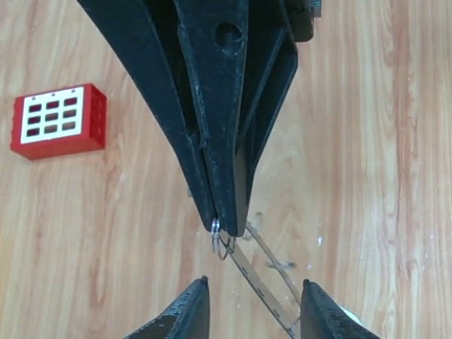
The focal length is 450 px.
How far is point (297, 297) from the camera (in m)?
0.411
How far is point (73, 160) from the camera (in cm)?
50.1
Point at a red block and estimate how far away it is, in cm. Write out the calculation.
Position in the image: (58, 128)
Edges: (13, 129), (105, 114)
Apparent size = √((105 - 13)² + (129 - 114)²) = 93 px
Physical size ≈ 10.1 cm
Distance = focal length × physical size / apparent size = 450 × 10.1 / 93 = 48.9 cm
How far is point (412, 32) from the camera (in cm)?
44.3
